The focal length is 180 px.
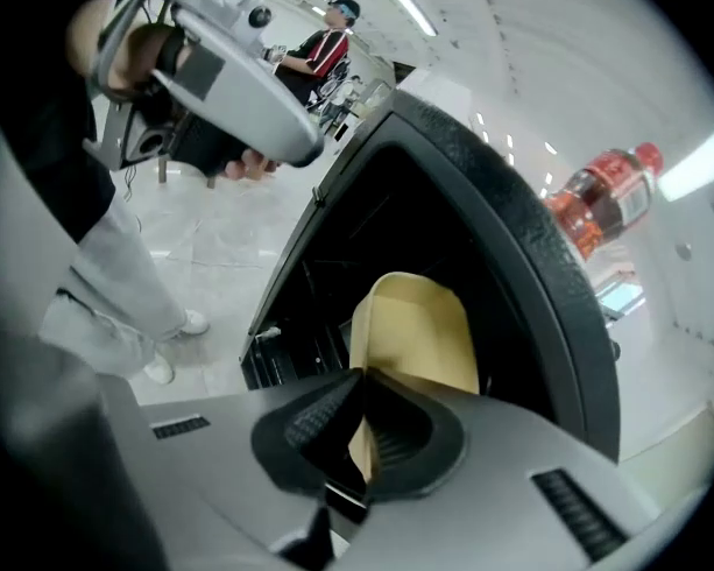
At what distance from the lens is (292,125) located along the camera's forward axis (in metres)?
0.06

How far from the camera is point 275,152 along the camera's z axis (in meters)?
0.07

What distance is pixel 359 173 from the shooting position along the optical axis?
11.8 centimetres

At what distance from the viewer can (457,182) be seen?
0.07m

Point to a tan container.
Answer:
(417,326)

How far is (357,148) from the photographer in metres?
0.11

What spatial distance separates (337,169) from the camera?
0.430 feet
